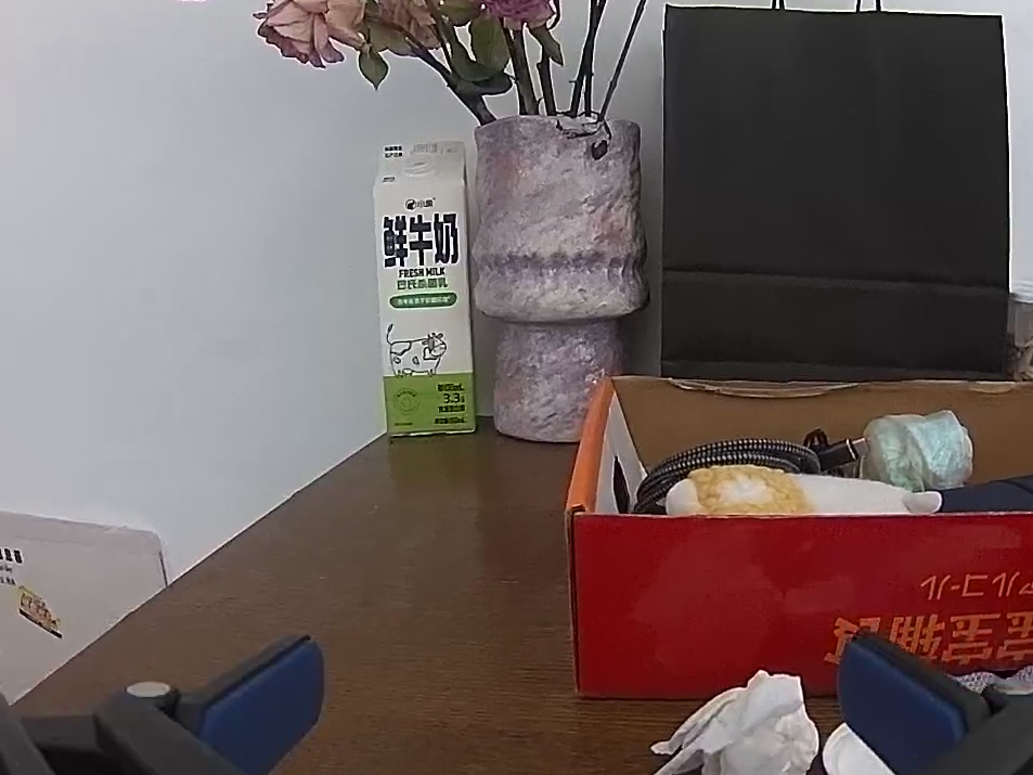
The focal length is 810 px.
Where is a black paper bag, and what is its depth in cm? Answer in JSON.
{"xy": [838, 152], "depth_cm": 53.0}
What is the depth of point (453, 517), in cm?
46.4
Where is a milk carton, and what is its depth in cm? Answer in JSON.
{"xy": [423, 182], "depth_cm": 59.8}
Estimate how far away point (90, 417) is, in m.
0.824
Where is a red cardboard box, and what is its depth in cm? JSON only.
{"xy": [682, 607], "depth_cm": 26.1}
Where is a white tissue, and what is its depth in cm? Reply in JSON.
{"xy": [753, 739], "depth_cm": 19.8}
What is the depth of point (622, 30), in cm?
62.2
